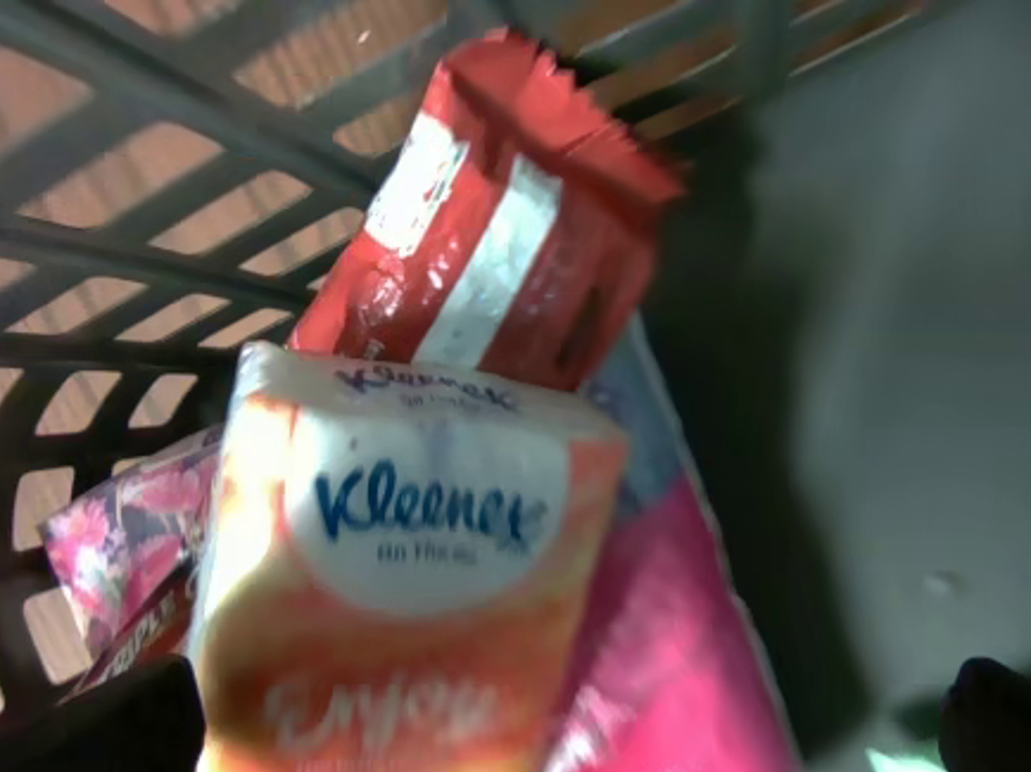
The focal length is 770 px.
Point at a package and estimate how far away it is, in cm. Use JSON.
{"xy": [421, 478], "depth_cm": 9.3}
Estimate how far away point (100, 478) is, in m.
0.177
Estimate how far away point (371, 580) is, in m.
0.095
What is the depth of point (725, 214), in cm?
17.6
